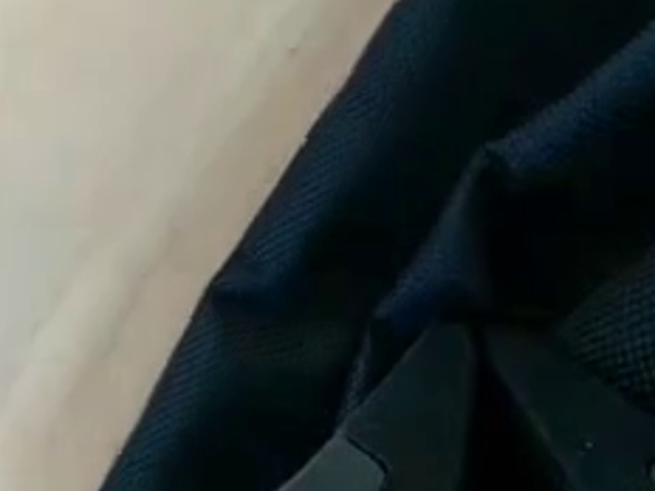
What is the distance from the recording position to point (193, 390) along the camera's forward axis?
11.0 cm

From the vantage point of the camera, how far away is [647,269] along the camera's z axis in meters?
0.092

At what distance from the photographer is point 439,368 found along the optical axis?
0.291ft

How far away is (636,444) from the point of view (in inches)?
2.84

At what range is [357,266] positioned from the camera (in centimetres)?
10.9

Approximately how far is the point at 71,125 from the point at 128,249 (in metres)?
0.020

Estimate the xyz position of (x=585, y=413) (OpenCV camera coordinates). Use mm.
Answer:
(22, 15, 78)

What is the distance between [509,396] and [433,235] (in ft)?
0.076

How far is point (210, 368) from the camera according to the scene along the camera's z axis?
110 mm

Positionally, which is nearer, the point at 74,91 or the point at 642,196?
the point at 642,196

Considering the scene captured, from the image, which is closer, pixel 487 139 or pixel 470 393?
pixel 470 393

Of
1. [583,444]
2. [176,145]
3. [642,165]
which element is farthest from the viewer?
[176,145]

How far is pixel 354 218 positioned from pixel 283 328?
0.016 m

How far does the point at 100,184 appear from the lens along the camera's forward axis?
0.131 m

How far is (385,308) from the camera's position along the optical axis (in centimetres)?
10.3

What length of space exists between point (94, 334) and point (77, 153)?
0.084 ft

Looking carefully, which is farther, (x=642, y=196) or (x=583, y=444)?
(x=642, y=196)

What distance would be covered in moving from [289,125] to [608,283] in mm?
48

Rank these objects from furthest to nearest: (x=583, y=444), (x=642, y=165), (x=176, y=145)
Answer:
(x=176, y=145) > (x=642, y=165) > (x=583, y=444)

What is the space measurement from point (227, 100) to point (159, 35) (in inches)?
0.54

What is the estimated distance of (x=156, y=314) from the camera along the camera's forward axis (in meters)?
0.128

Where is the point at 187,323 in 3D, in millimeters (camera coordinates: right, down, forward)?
(-19, 10, 127)

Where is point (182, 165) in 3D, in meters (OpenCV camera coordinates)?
(-0.020, -0.011, 0.127)
